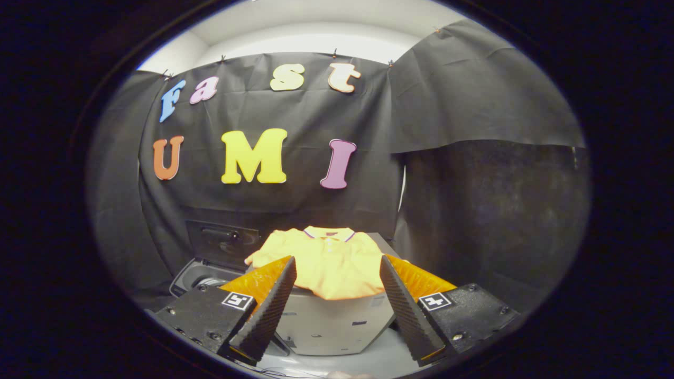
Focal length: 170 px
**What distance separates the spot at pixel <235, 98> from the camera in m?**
0.665 m

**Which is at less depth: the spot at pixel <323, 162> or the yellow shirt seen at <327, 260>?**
The yellow shirt seen at <327, 260>

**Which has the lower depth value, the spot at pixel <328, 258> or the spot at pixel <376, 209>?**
The spot at pixel <328, 258>

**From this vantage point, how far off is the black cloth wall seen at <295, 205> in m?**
0.863 m

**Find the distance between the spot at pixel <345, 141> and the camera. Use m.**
0.844 m

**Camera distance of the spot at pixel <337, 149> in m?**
0.847 m

